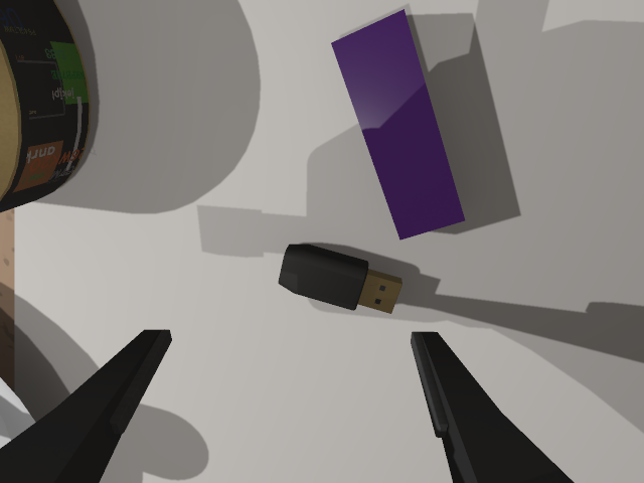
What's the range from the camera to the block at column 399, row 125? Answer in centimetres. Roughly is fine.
11cm

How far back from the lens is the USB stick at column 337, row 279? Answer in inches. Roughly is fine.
5in

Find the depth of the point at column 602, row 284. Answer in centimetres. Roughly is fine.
12cm

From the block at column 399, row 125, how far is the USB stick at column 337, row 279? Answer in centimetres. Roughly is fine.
5cm

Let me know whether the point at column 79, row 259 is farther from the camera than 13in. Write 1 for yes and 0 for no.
0

